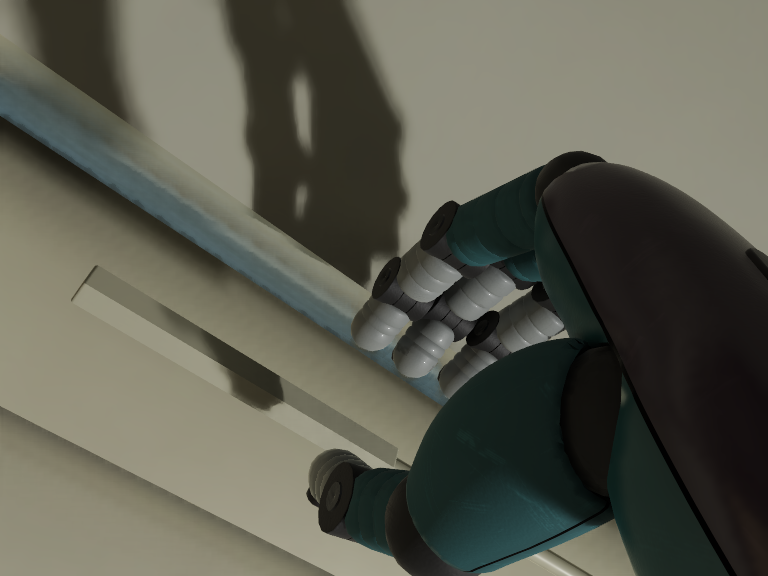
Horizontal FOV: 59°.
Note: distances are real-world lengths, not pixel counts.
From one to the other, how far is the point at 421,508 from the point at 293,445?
16.6cm

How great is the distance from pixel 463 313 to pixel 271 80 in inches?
4.17

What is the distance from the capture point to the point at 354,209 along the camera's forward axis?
24.5cm

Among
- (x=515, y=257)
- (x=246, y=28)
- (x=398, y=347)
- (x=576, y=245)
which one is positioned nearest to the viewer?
(x=576, y=245)

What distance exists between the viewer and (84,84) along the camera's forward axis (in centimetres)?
20.9

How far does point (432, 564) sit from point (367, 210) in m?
0.15

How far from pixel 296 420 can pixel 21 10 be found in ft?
0.49

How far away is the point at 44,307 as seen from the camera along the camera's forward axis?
23.8 centimetres

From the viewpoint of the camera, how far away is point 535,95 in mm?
279

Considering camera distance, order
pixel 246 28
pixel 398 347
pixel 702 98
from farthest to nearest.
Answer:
1. pixel 702 98
2. pixel 246 28
3. pixel 398 347

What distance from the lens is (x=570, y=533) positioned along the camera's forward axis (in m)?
0.10

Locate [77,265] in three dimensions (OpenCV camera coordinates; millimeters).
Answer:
(-112, -8, 247)

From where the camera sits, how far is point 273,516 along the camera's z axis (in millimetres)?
268

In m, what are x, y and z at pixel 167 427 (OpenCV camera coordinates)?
(-0.081, 0.052, 0.253)

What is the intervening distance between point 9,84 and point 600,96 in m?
0.24

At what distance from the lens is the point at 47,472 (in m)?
0.24

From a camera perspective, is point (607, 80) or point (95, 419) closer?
point (95, 419)

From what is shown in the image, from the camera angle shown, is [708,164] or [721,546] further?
[708,164]

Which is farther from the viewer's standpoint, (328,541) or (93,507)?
(328,541)

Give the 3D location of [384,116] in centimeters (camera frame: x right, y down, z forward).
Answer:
(0.0, -6.4, 25.0)

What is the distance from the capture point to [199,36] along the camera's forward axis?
22.3cm

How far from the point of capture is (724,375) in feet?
0.27

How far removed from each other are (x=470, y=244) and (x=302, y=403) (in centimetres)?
7.7
